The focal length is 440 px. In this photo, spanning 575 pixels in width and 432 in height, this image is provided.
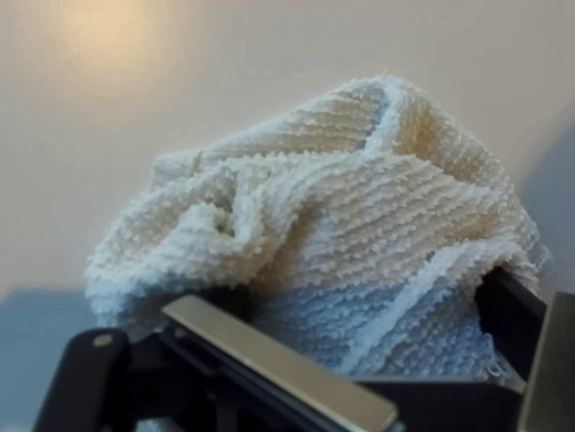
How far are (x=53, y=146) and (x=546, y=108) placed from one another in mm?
199

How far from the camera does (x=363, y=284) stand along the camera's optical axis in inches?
4.73

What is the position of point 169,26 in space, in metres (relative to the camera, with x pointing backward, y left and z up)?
(-0.144, 0.039, 0.062)

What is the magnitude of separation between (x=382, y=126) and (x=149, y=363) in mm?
94

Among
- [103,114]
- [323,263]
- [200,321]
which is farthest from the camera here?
[103,114]

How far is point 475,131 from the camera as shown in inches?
7.33

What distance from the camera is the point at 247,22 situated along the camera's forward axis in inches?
5.99

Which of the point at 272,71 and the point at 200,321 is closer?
the point at 200,321

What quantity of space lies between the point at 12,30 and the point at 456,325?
0.157m

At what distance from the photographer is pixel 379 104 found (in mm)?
140

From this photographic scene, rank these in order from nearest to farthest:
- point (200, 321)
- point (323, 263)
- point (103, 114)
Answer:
point (200, 321) → point (323, 263) → point (103, 114)

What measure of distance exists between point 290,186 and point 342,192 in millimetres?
15

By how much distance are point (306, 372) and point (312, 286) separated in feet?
0.124

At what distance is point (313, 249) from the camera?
0.389ft

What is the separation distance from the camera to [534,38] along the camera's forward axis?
0.192m

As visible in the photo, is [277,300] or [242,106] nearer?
[277,300]

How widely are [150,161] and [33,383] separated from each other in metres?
0.080

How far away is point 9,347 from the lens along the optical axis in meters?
0.135

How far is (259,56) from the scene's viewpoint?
0.154 m

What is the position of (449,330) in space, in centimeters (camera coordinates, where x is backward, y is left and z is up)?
(-12.6, -4.6, -3.2)

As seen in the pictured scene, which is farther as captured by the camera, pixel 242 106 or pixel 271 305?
pixel 242 106

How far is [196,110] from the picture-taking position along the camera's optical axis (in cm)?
14.8

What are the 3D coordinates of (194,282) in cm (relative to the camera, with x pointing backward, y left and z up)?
(-11.1, 2.4, -1.7)
